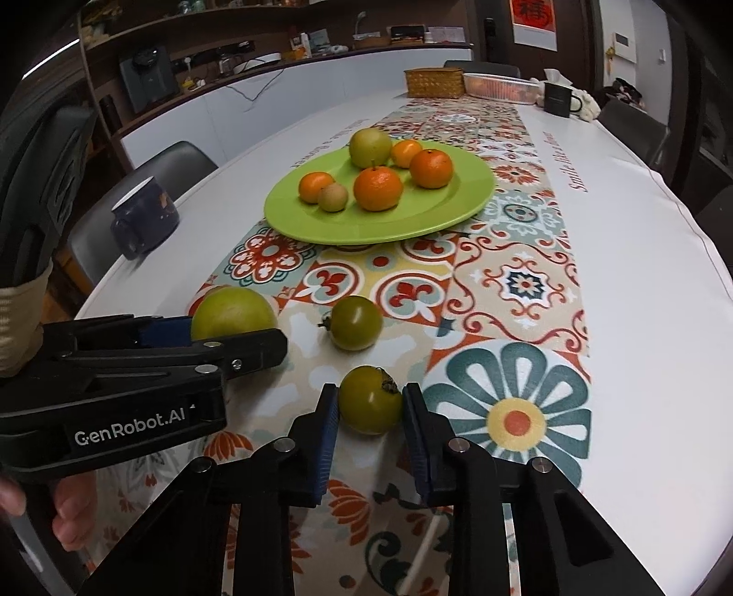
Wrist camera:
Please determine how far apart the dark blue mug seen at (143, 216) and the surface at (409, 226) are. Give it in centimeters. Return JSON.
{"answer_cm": 33.3}
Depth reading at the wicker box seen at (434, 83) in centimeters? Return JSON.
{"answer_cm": 59.3}
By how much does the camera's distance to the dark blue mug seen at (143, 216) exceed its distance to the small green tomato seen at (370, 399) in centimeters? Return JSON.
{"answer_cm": 15.2}
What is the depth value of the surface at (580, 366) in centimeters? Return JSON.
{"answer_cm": 12.1}
